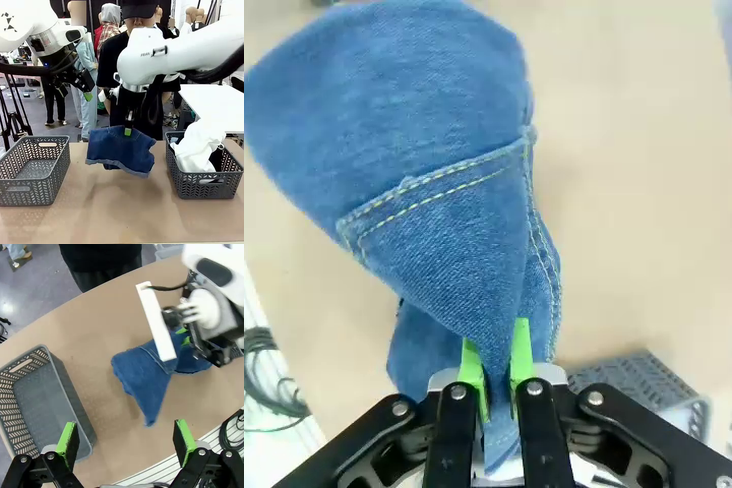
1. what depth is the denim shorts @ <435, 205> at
11.0 centimeters
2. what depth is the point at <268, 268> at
36.2 centimeters
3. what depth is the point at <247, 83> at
9.9 centimeters
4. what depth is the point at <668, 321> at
40.8 centimeters
